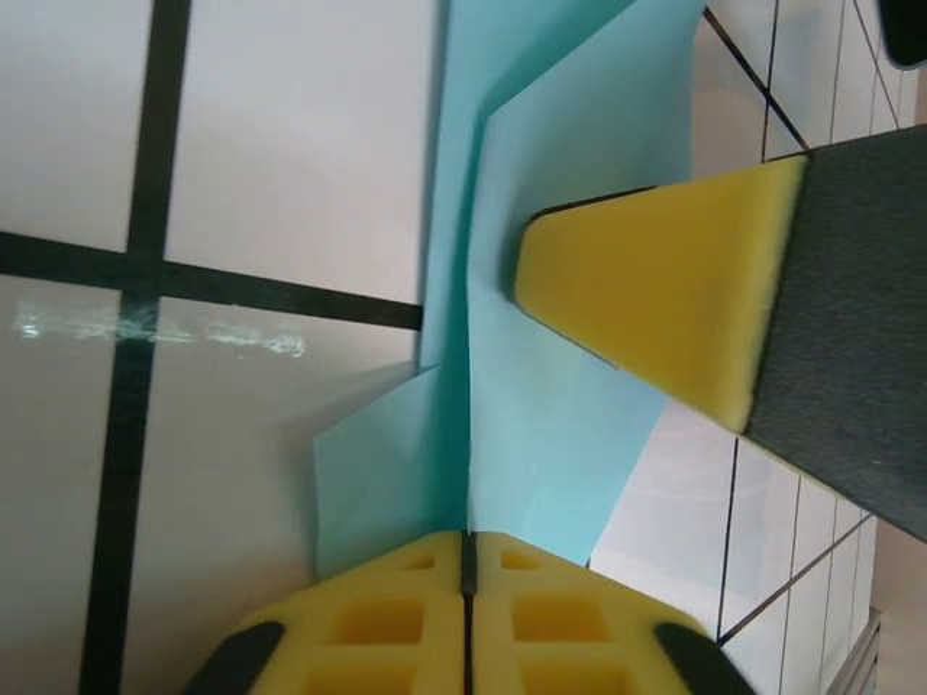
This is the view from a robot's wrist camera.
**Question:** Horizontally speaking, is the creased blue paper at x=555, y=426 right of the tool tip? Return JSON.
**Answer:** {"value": true}

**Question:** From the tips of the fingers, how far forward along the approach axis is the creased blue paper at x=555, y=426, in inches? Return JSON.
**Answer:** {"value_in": 1.2}

